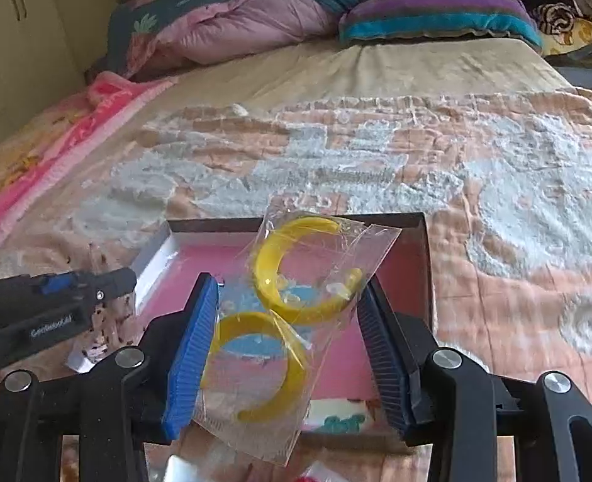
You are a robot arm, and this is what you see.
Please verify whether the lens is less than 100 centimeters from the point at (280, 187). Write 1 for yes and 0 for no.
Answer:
1
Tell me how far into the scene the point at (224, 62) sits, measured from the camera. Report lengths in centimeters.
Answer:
It's about 126 centimeters away.
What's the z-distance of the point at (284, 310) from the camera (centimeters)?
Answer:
Roughly 12 centimeters from the viewpoint.
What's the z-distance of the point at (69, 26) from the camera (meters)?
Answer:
2.21 meters.
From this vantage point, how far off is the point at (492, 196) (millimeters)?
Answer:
About 413 millimeters from the camera.
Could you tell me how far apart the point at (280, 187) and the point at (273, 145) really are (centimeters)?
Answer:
Straight line: 13 centimeters.
